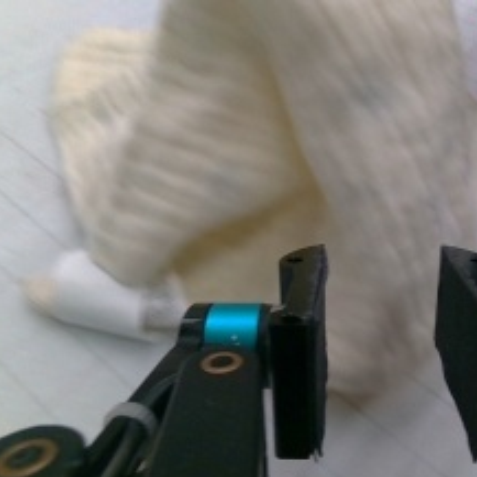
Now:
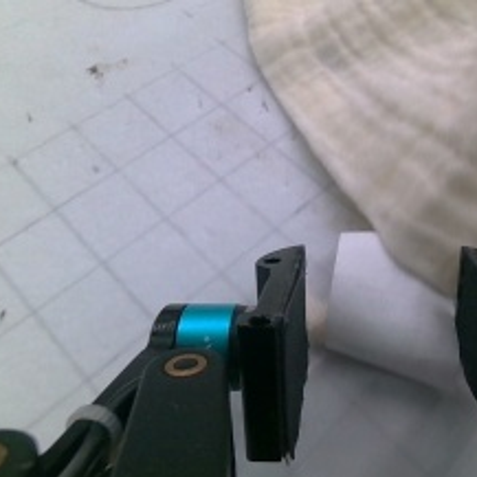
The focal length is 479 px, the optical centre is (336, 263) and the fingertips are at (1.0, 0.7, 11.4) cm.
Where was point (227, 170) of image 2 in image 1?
[29, 204]
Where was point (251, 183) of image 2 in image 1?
[46, 212]
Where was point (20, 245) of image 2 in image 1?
out of view
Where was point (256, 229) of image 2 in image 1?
[46, 246]
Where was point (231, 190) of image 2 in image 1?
[29, 217]
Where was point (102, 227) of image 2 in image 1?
out of view
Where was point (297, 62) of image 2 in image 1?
[77, 119]
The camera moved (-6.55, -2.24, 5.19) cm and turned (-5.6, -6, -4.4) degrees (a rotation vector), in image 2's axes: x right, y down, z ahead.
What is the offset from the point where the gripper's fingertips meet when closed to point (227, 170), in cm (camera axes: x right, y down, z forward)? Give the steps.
Match in image 1: (29, 204)
Lens distortion: small
Without the rotation = (29, 204) rotated by (5.6, 6, 4.4) degrees = (97, 140)
Shift in x = 97 - 227 = -130 px
Pixels from centre = 97 - 336 = -239 px
Depth = (focal length × move right - pixels from centre × move ahead) / shift = (479 × (-6.55) - (-239) × 5.19) / (-130) = (-3137.45 - (-1240.41)) / (-130) = -1897.04 / (-130) = 14.6 cm
Right of the camera = (x - centre x) × depth / focal length = (227 - 336) × 14.6 / 479 = -3.3 cm
Down from the camera = (y - centre y) × depth / focal length = (170 - 263) × 14.6 / 479 = -2.8 cm
Offset = (right, down, depth) - fingertips = (-3.3, -2.8, 14.6) - (1.0, 0.7, 11.4) = (-4.3, -3.5, 3.2) cm
Between the fingers? no
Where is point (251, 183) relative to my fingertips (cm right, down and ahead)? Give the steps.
Match in image 1: (46, 212)
Lens distortion: small
Without the rotation = (46, 212) rotated by (5.6, 6, 4.4) degrees = (113, 149)
Shift in x = 113 - 251 = -138 px
Pixels from centre = 113 - 336 = -223 px
Depth = (focal length × move right - pixels from centre × move ahead) / shift = (479 × (-6.55) - (-223) × 5.19) / (-138) = (-3137.45 - (-1157.37)) / (-138) = -1980.08 / (-138) = 14.3 cm
Right of the camera = (x - centre x) × depth / focal length = (251 - 336) × 14.3 / 479 = -2.5 cm
Down from the camera = (y - centre y) × depth / focal length = (183 - 263) × 14.3 / 479 = -2.4 cm
Offset = (right, down, depth) - fingertips = (-2.5, -2.4, 14.3) - (1.0, 0.7, 11.4) = (-3.5, -3.1, 2.9) cm
Between the fingers? no
